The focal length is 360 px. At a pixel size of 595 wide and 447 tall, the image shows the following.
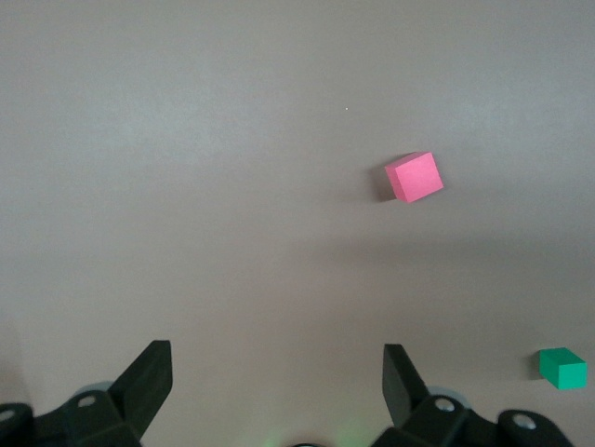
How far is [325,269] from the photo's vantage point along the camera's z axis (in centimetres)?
63.5

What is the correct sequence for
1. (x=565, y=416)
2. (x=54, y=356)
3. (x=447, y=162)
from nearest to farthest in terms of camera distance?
(x=447, y=162), (x=54, y=356), (x=565, y=416)

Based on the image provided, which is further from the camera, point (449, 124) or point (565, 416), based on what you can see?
point (565, 416)

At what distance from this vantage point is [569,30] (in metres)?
0.562

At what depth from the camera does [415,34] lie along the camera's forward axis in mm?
559

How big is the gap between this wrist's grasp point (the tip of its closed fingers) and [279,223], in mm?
458

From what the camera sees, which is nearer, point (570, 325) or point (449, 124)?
point (449, 124)

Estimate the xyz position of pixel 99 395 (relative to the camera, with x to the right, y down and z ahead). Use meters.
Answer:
(-0.059, 0.049, 0.105)

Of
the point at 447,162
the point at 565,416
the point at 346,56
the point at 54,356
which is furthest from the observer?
the point at 565,416

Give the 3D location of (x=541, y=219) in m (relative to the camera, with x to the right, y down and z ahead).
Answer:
(0.421, -0.014, 0.624)

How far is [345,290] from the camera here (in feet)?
2.110

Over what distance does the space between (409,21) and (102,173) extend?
1.799 feet

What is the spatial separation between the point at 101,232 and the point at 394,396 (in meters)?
0.610

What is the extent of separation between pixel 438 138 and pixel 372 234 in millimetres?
192

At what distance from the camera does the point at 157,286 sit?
2.083 feet

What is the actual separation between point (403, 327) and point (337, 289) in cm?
14.3

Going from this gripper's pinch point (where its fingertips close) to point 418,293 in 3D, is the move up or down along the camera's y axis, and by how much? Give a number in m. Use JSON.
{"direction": "down", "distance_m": 0.057}

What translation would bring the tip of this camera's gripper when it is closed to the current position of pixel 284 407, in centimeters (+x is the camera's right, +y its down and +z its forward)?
(-2.1, 28.3, 52.5)

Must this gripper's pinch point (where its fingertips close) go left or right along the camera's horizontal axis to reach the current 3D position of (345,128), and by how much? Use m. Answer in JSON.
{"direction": "right", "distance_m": 0.083}

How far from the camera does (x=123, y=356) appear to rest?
0.661 meters

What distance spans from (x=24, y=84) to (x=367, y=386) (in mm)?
779

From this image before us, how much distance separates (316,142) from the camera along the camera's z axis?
0.590m

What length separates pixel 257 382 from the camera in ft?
2.223

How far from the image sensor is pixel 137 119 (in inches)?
22.67

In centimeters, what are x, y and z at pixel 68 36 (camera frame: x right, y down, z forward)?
(-35.6, -29.2, 54.9)

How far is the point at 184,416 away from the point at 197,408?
3.2cm

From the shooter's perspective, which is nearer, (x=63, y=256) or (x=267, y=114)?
(x=267, y=114)
